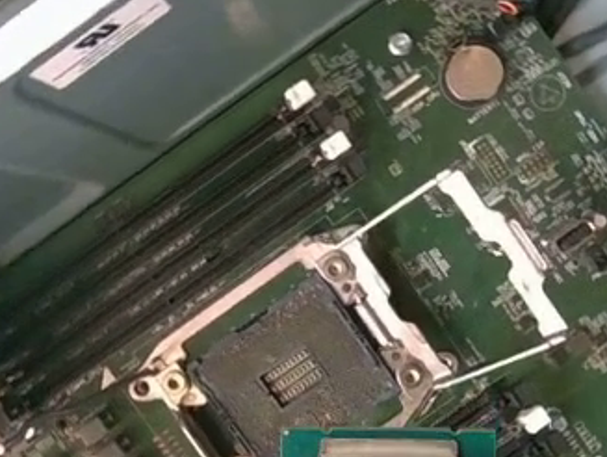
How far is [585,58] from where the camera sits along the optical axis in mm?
272

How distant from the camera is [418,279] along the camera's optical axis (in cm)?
26.2

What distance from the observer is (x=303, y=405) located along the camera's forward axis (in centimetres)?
26.1

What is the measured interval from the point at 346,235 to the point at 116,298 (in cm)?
8.5

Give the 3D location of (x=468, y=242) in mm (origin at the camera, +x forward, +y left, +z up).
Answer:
(261, -60, -5)

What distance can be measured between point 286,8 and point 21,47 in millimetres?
108

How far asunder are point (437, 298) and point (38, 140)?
0.145 meters

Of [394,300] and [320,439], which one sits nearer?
[320,439]

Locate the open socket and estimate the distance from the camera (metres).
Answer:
(292, 378), 0.262 metres

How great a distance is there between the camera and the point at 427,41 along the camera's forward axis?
0.262 metres

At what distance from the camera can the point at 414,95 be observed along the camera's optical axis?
0.261m

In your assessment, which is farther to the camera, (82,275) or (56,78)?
(82,275)

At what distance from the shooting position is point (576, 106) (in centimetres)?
25.9

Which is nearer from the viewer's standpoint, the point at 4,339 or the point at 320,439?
the point at 320,439

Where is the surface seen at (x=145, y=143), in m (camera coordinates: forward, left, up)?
(0.246, 0.052, 0.028)

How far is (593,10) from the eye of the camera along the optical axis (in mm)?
273

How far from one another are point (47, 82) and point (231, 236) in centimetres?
11.5

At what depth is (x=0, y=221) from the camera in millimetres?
228
